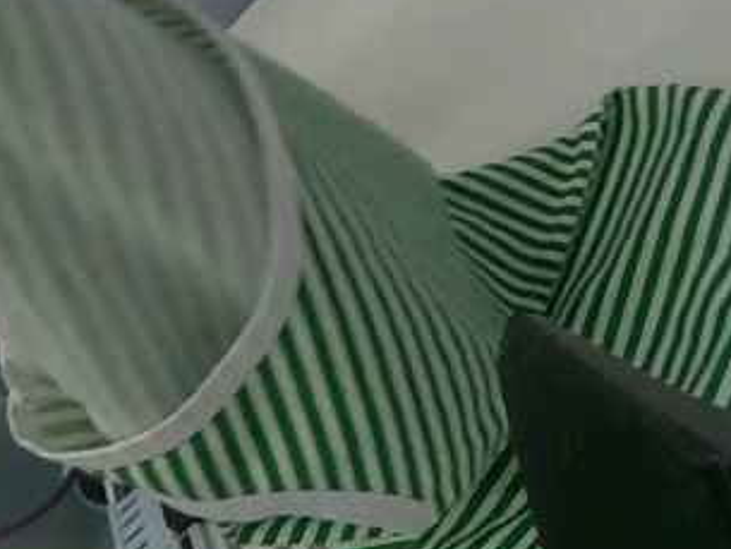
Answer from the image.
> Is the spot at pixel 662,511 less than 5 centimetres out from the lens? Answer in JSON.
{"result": false}
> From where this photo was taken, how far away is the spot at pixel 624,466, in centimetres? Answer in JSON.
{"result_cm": 10.7}
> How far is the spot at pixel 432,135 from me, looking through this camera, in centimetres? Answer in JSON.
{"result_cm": 56.3}
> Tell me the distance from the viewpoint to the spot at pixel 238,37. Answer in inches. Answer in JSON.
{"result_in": 29.4}
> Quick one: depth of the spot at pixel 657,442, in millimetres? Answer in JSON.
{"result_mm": 98}
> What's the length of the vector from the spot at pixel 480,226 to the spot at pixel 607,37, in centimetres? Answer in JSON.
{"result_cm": 12.7}
